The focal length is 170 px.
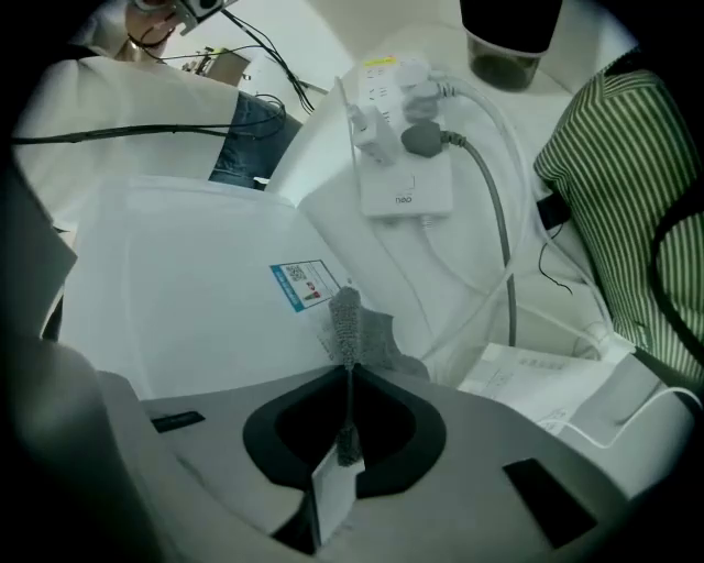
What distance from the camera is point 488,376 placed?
175 millimetres

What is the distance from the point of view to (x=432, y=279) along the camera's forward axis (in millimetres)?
190

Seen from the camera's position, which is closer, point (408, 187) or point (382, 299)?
point (408, 187)

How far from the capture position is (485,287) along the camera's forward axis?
166 mm

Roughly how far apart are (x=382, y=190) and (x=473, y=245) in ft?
0.386

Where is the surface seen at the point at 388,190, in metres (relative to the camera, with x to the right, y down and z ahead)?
(0.040, -0.094, 0.160)

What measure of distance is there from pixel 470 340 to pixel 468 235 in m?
0.140

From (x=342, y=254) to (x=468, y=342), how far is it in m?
0.214

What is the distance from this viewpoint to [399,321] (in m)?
0.211

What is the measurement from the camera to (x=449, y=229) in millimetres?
167

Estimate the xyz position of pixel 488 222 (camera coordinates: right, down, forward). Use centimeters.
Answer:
(15.1, -6.2, 14.5)

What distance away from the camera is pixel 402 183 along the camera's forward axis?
152mm

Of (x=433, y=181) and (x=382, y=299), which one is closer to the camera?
(x=433, y=181)

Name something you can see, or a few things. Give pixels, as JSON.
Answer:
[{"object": "grey cloth", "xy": [360, 329]}, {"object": "white power strip", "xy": [397, 128]}, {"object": "green striped bag", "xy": [616, 210]}, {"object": "small blue-and-white sticker", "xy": [303, 283]}]

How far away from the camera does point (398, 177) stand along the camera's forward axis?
15.2 cm

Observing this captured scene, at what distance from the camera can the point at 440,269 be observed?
18.4cm

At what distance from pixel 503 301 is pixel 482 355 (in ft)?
0.265
